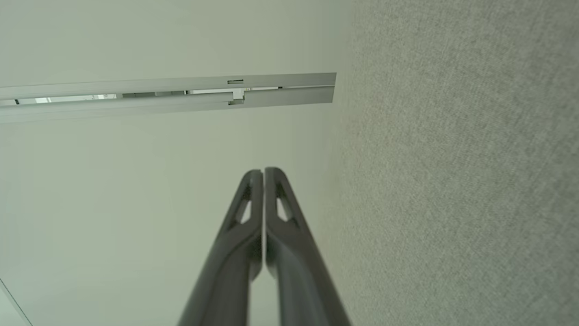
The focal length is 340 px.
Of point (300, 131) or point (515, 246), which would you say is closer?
point (515, 246)

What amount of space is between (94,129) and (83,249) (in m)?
0.426

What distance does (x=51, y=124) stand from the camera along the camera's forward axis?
724mm

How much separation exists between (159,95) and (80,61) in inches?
6.84

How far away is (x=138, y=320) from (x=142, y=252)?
1.188ft

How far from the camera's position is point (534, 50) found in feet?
0.480

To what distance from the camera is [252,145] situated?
0.834 metres

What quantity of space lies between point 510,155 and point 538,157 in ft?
0.043

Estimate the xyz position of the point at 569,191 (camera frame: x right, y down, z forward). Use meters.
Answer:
(0.106, 0.011, 0.138)

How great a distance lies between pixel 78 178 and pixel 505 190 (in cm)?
90.9

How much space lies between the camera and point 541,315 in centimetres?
15.4

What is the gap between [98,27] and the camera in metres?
0.628

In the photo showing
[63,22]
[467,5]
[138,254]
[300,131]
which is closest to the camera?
[467,5]

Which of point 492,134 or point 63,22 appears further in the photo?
point 63,22

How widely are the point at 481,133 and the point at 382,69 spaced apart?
0.118 m

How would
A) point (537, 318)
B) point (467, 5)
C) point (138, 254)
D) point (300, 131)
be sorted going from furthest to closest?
point (138, 254)
point (300, 131)
point (467, 5)
point (537, 318)

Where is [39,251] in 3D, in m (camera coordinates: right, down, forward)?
(-0.741, 0.264, 0.931)

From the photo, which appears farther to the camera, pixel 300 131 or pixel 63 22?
pixel 300 131

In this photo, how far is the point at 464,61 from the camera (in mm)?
186

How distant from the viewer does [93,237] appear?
3.060ft

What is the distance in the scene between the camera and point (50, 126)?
0.726 meters

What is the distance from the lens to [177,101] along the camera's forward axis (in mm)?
741

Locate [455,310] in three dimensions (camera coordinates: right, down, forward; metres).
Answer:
(0.095, 0.085, 0.207)
